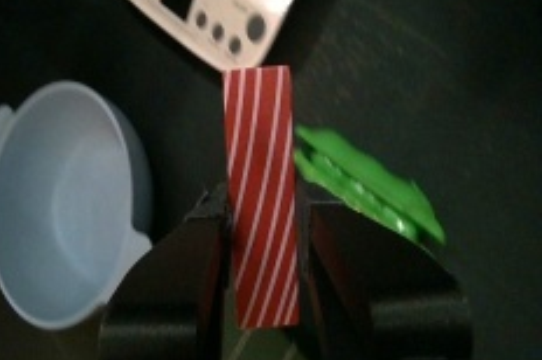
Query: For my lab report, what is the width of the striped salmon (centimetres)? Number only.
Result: 2
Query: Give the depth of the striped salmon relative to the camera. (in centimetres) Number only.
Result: 13
